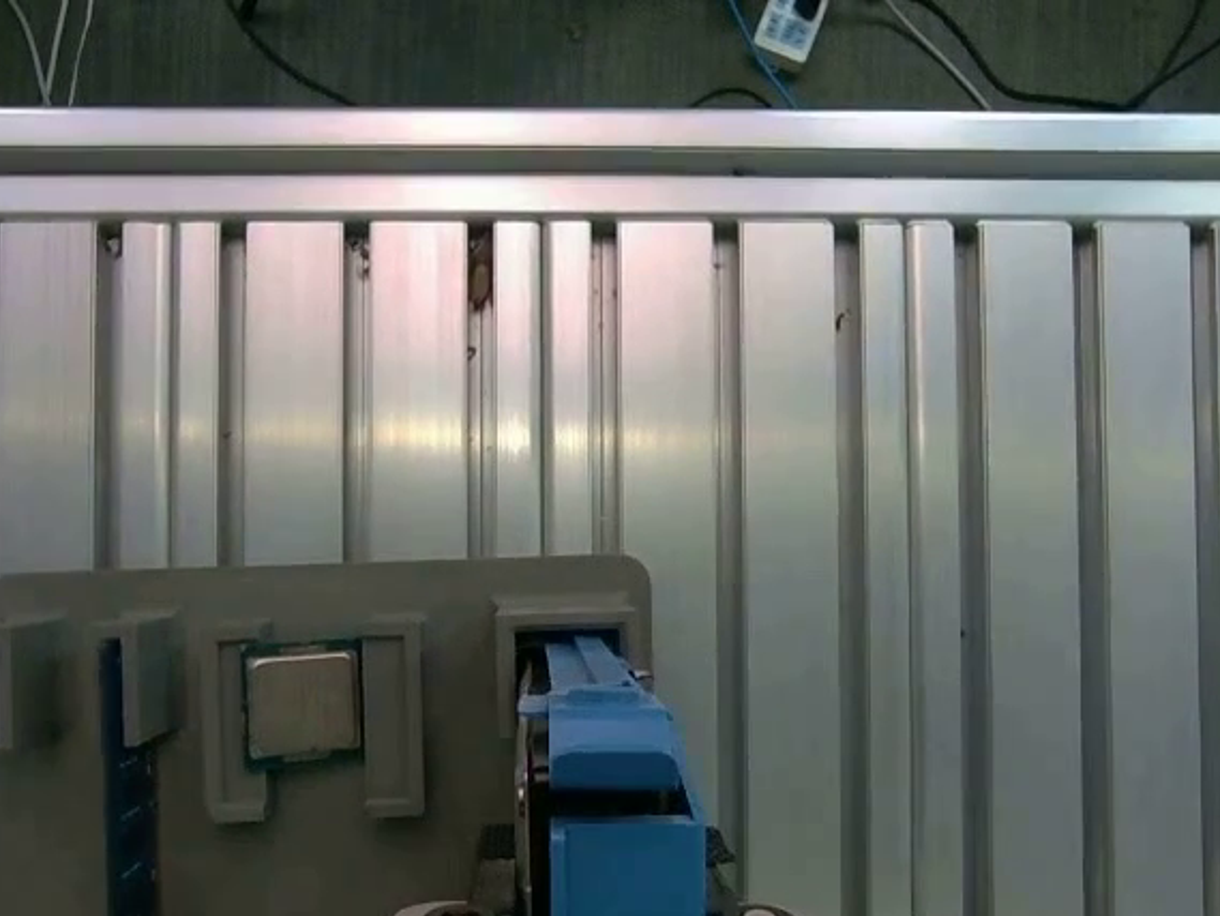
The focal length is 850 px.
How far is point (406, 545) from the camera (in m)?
0.272
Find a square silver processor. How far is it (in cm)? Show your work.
Pixel: (303, 691)
Edge pixels: (303, 648), (303, 758)
Size in pixels = 758 - 648 = 110 px
True size ≈ 3.3 cm
Distance = focal length * true size / size in pixels = 850 * 3.3 / 110 = 25.5 cm
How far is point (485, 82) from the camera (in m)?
1.131
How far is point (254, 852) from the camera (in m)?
0.261
